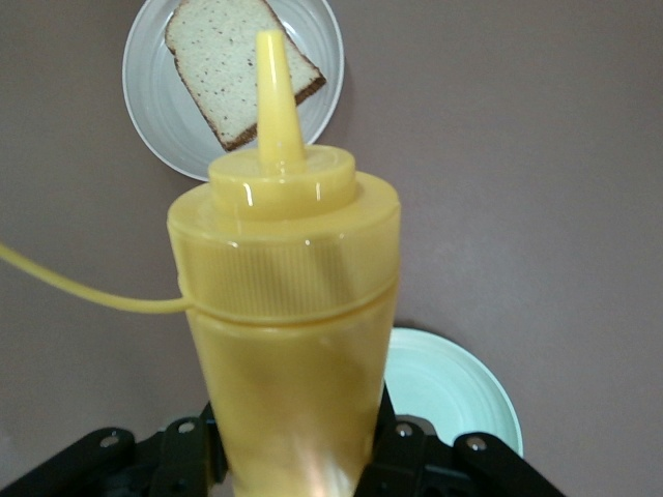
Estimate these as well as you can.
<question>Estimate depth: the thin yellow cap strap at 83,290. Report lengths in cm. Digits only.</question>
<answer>38.8</answer>
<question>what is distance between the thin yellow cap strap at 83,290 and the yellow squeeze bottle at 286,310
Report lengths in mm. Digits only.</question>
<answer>382</answer>
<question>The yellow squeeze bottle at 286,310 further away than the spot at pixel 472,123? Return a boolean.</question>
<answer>False</answer>
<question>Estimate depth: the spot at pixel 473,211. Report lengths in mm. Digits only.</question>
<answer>344</answer>
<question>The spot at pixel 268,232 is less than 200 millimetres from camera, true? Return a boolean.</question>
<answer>True</answer>
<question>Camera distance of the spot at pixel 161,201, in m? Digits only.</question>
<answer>0.378</answer>
